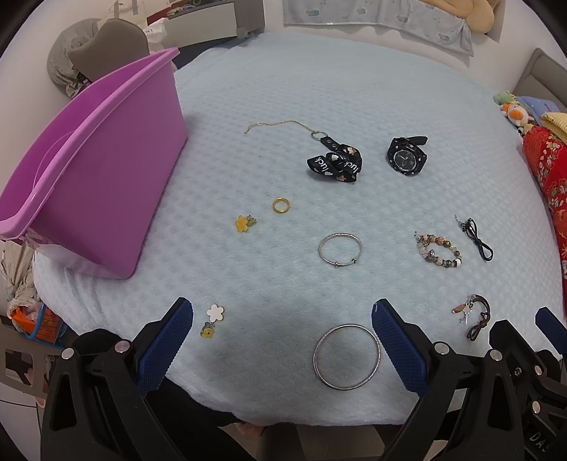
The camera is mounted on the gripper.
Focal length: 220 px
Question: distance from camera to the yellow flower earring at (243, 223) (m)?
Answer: 0.270 m.

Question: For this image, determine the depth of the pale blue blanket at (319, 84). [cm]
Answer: 48.1 cm.

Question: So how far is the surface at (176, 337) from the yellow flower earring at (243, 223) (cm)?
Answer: 19.2 cm.

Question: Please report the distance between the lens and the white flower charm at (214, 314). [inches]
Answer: 8.7 in.

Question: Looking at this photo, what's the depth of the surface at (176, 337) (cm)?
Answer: 8.7 cm.

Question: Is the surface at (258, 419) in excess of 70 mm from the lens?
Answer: Yes.

